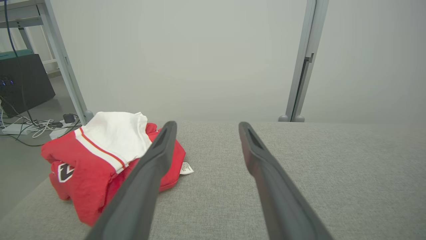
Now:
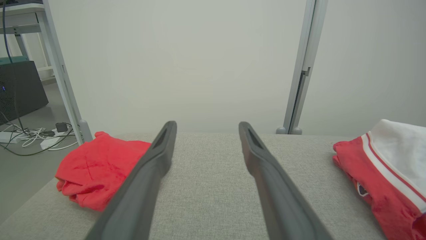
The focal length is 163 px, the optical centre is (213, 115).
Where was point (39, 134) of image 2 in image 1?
[48, 125]
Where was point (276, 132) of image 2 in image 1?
[278, 120]
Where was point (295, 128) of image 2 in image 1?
[297, 116]
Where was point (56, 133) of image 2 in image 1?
[64, 124]
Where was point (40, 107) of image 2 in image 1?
[47, 100]
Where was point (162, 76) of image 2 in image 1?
[163, 66]
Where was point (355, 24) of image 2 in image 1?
[361, 7]
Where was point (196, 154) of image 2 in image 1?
[196, 141]
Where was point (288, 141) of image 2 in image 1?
[288, 128]
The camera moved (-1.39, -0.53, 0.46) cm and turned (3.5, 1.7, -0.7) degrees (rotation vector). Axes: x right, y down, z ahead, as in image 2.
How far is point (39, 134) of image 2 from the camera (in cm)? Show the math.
Same point in image 1: (48, 125)
Lens distortion: too large to triangulate
Depth by eye ~ 106.3 cm
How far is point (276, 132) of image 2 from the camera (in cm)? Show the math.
Same point in image 1: (278, 120)
Lens distortion: small
Corrected for the turn = (278, 120) rotated by (-3.5, -1.7, 0.7) degrees = (273, 131)
Shift in x = 273 - 276 = -3 px, too small to triangulate
Depth by eye ~ 74.7 cm
